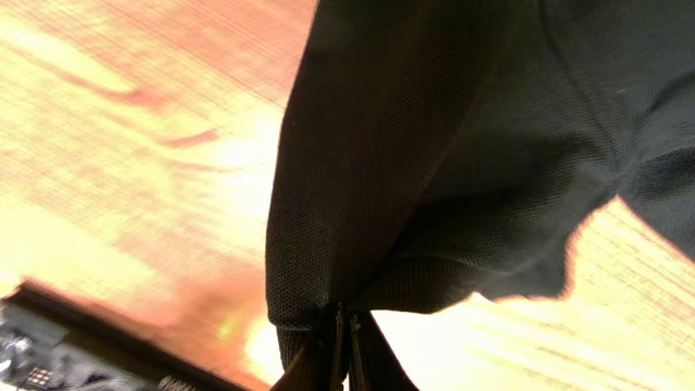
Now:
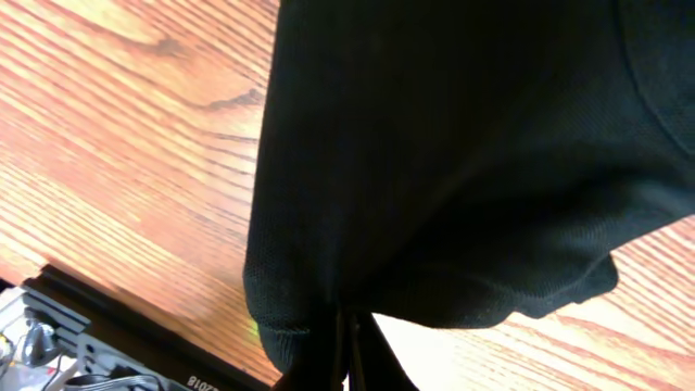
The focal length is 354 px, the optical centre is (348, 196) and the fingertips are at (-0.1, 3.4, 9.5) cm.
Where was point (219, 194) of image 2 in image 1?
[187, 213]
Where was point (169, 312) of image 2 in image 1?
[141, 321]
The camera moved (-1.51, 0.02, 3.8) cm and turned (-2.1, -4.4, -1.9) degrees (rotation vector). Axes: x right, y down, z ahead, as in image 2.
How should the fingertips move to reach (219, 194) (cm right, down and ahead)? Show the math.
In image 1: (187, 213)
Lens distortion: small
Without the rotation = (187, 213) rotated by (2.1, 4.4, 1.9) degrees = (219, 195)
Disparity in y = 195 − 194 = 1 px, too small to triangulate
Depth ≈ 17.3 cm
Right of the camera = (x − centre x) × depth ÷ focal length = (219 − 348) × 17.3 ÷ 354 = -6.3 cm
Down from the camera = (y − centre y) × depth ÷ focal length = (194 − 196) × 17.3 ÷ 354 = -0.1 cm
Offset = (right, down, depth) − fingertips = (-6.3, -0.1, 17.3) − (-0.1, 3.4, 9.5) = (-6.2, -3.5, 7.8) cm
Between the fingers? no
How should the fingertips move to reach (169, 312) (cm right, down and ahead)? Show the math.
In image 1: (141, 321)
Lens distortion: small
Without the rotation = (141, 321) rotated by (2.1, 4.4, 1.9) degrees = (175, 296)
Disparity in y = 296 − 312 = -16 px
Pixels from centre = 296 − 196 = 100 px
Depth = (focal length × move down − pixels from centre × move ahead) ÷ disparity = (354 × 0.02 − 100 × 3.8) ÷ (-16) = (7.08 − 380) ÷ (-16) = -372.92 ÷ (-16) = 23.3 cm
Right of the camera = (x − centre x) × depth ÷ focal length = (169 − 348) × 23.3 ÷ 354 = -11.8 cm
Down from the camera = (y − centre y) × depth ÷ focal length = (312 − 196) × 23.3 ÷ 354 = 7.6 cm
Offset = (right, down, depth) − fingertips = (-11.8, 7.6, 23.3) − (-0.1, 3.4, 9.5) = (-11.7, 4.2, 13.8) cm
Between the fingers? no
